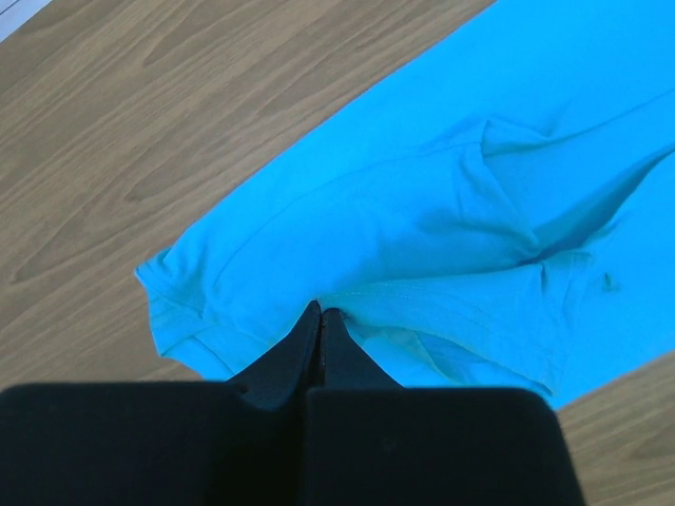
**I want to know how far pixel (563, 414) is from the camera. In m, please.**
0.266 metres.

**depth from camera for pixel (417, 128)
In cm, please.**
24.9 centimetres.

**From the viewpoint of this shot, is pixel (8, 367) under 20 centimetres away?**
No.

